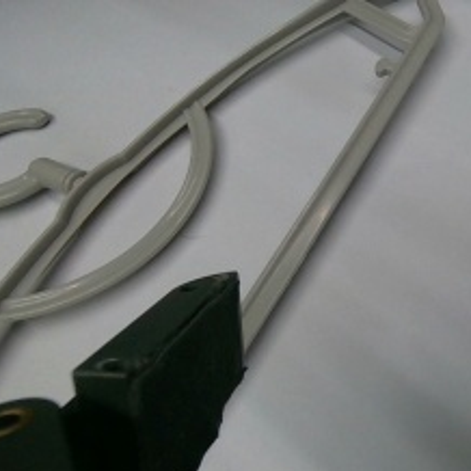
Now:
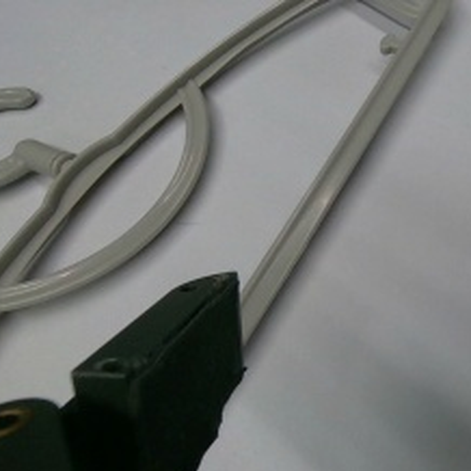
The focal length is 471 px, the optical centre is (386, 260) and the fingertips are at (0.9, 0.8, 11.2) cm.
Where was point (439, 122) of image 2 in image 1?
[433, 138]
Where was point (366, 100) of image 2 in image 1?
[362, 119]
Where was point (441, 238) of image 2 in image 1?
[437, 248]
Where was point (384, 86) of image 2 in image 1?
[379, 105]
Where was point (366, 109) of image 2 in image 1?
[362, 127]
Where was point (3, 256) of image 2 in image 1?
[17, 268]
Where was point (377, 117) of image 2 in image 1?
[372, 135]
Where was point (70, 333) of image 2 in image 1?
[80, 342]
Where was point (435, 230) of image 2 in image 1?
[430, 240]
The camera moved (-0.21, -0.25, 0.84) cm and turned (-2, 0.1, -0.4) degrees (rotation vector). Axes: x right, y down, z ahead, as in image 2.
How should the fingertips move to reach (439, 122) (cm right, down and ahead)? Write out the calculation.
In image 1: (433, 138)
Lens distortion: small
Corrected for the turn = (433, 138) rotated by (2, -0.1, 0.4) degrees = (434, 121)
Shift in x = 434 − 439 = -5 px, too small to triangulate
Depth ≈ 20.3 cm
Right of the camera = (x − centre x) × depth ÷ focal length = (439 − 386) × 20.3 ÷ 471 = 2.3 cm
Down from the camera = (y − centre y) × depth ÷ focal length = (122 − 260) × 20.3 ÷ 471 = -5.9 cm
Offset = (right, down, depth) − fingertips = (2.3, -5.9, 20.3) − (0.9, 0.8, 11.2) = (1.4, -6.7, 9.1) cm
Would closing now pinch that exact spot? no
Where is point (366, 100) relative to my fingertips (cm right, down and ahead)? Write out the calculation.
In image 1: (362, 119)
Lens distortion: small
Corrected for the turn = (362, 119) rotated by (2, -0.1, 0.4) degrees = (362, 101)
Shift in x = 362 − 366 = -4 px, too small to triangulate
Depth ≈ 19.7 cm
Right of the camera = (x − centre x) × depth ÷ focal length = (366 − 386) × 19.7 ÷ 471 = -0.8 cm
Down from the camera = (y − centre y) × depth ÷ focal length = (100 − 260) × 19.7 ÷ 471 = -6.7 cm
Offset = (right, down, depth) − fingertips = (-0.8, -6.7, 19.7) − (0.9, 0.8, 11.2) = (-1.7, -7.5, 8.5) cm
Would closing now pinch that exact spot? no
